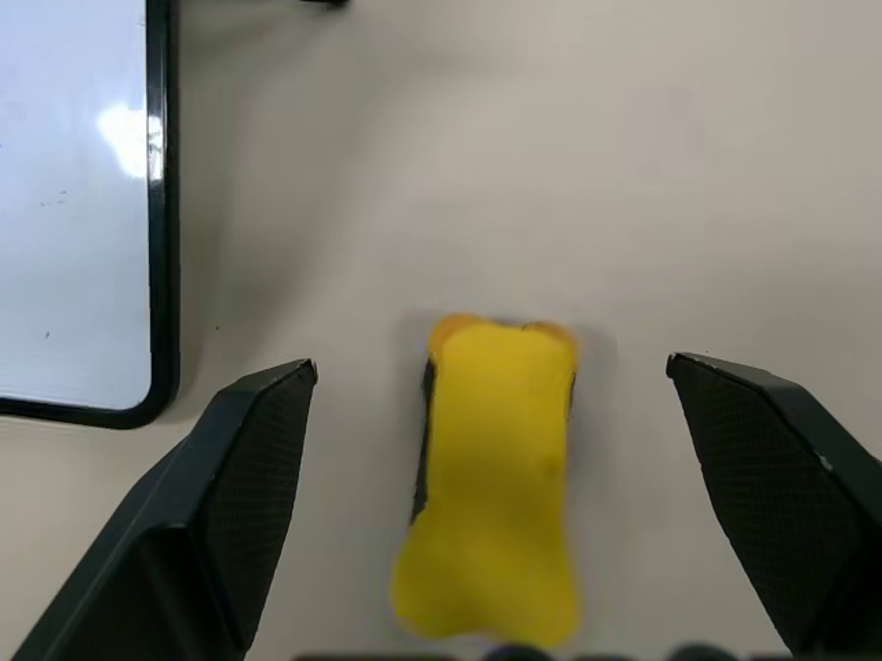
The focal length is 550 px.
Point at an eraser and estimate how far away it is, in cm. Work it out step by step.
Location: (489, 495)
Opposite edges: (483, 634), (510, 325)
Apparent size = sqrt((510 - 483)**2 + (634 - 325)**2) = 310 px
Actual size ~ 7.3 cm
Depth = focal length * actual size / apparent size = 550 * 7.3 / 310 = 13.0 cm
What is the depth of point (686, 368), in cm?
9.9
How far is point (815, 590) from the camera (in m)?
0.07
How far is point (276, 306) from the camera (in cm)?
15.2
